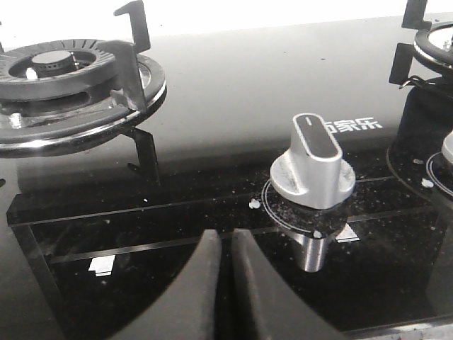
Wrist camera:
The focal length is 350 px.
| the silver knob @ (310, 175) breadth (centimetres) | 3.7 |
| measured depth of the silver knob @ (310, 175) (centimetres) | 16.3 |
